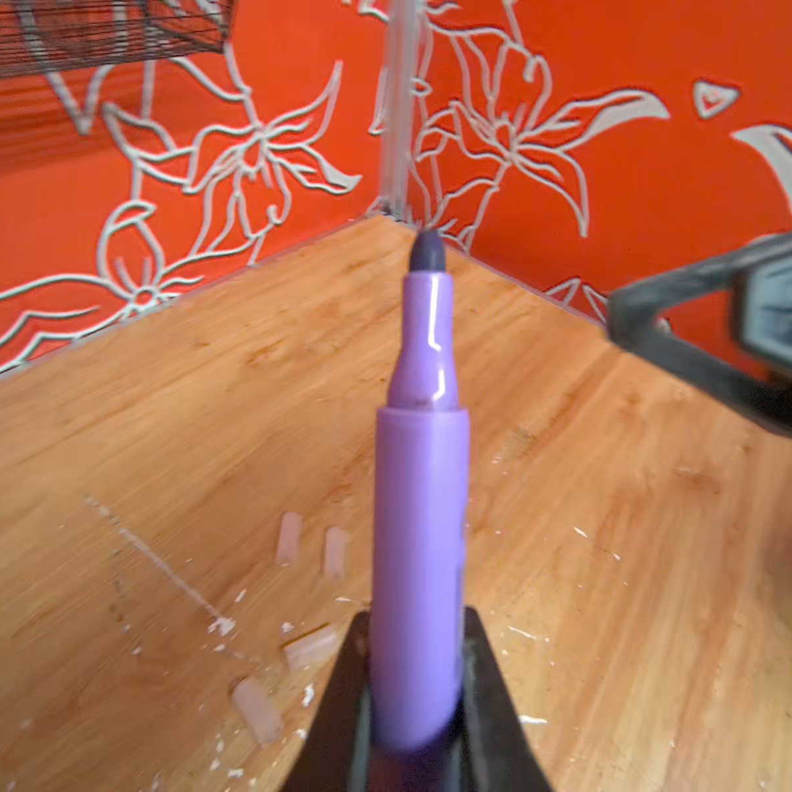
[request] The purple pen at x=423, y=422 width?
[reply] 1.4 cm
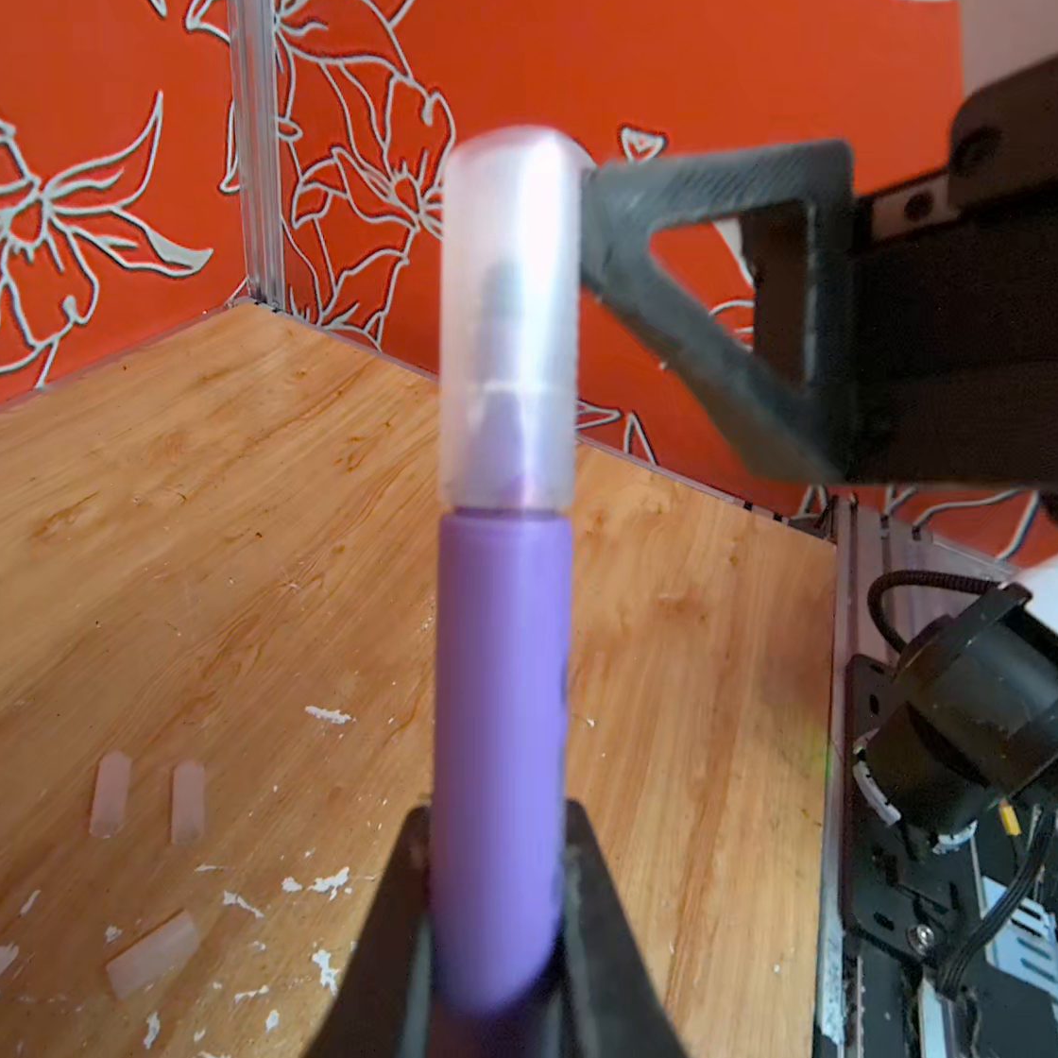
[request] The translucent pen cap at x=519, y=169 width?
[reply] 1.4 cm
